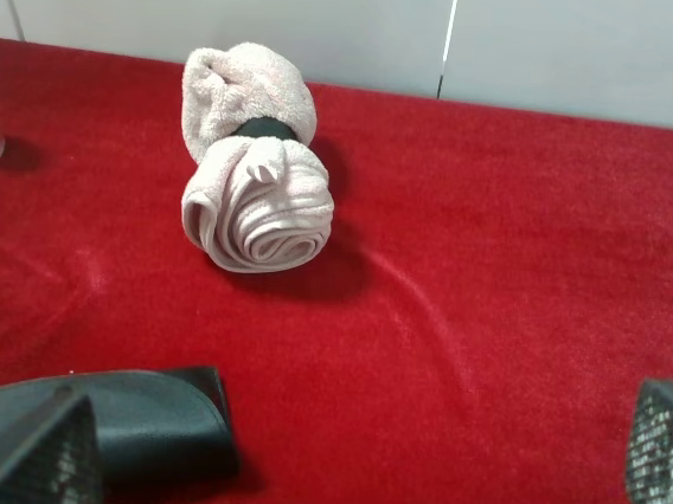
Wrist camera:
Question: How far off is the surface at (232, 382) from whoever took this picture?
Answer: 442 millimeters

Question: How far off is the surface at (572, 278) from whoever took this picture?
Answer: 515 millimeters

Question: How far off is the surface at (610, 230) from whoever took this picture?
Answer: 551 millimeters

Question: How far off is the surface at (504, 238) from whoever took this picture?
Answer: 539 millimeters

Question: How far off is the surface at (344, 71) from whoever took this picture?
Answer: 677 millimeters

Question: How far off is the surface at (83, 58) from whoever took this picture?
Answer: 679 millimeters

